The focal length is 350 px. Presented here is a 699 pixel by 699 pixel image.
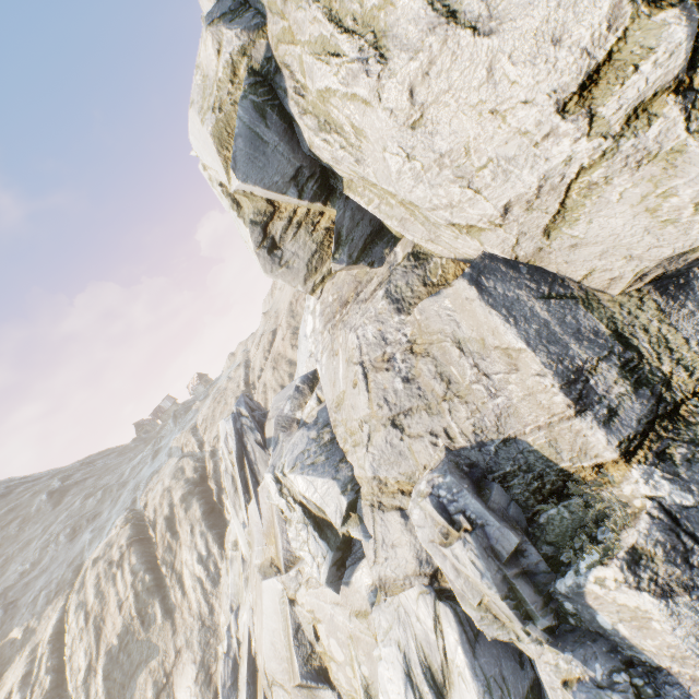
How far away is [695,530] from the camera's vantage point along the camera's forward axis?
6359 mm

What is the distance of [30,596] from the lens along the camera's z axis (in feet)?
133

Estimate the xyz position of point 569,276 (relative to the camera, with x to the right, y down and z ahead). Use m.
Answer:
(5.06, -1.67, 8.04)

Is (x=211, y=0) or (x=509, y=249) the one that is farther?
(x=211, y=0)

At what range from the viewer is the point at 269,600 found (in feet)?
54.0

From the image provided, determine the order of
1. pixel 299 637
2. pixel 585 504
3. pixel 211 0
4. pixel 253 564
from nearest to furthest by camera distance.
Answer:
pixel 585 504
pixel 211 0
pixel 299 637
pixel 253 564

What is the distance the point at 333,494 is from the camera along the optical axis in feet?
41.8

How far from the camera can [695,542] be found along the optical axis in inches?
249

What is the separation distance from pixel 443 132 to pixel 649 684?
37.9 ft

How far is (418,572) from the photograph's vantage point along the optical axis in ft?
33.9

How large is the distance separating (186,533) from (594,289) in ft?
108

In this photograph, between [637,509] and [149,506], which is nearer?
[637,509]

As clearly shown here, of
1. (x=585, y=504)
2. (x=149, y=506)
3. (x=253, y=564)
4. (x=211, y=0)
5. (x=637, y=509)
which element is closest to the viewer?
(x=637, y=509)

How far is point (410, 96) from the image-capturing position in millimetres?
7137

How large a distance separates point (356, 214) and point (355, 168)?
2465mm

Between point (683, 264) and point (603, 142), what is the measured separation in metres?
2.98

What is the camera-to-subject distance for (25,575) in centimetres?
4659

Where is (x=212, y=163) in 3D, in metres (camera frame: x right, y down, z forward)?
(-5.26, -7.15, 13.42)

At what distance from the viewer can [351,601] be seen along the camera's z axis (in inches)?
500

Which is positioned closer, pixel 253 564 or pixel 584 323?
pixel 584 323

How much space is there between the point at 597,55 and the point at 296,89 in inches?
296

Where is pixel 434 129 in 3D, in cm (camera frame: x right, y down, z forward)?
(176, -458, 728)

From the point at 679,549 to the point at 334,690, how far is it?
13.1 meters
